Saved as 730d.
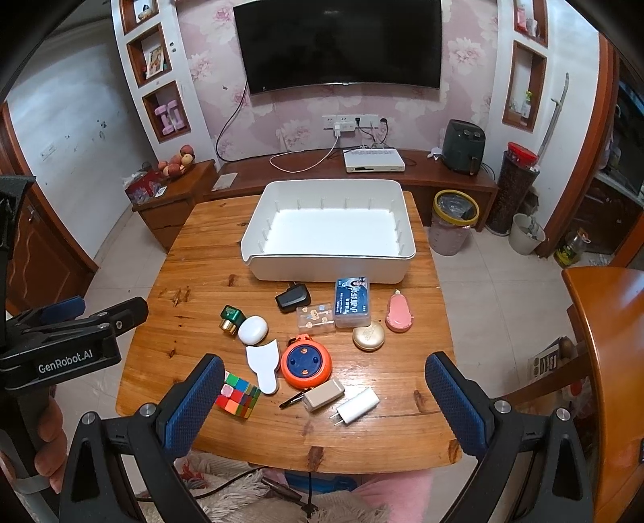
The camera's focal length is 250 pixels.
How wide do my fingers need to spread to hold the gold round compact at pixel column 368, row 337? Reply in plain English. 5.2 cm, roughly.
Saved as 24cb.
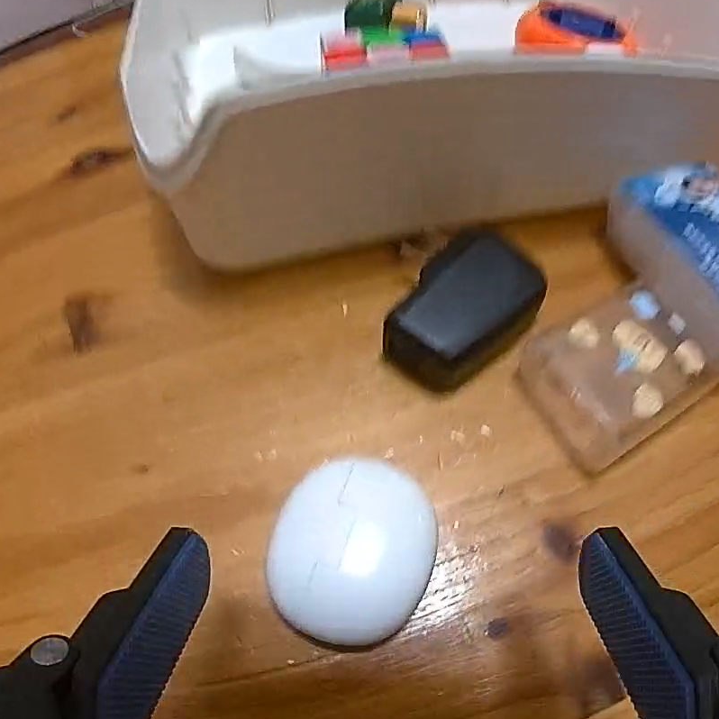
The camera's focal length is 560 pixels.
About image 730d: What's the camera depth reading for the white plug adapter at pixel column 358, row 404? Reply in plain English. It's 29.8 cm away.
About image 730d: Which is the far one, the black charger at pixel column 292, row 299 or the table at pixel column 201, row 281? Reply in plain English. The table, it's more distant.
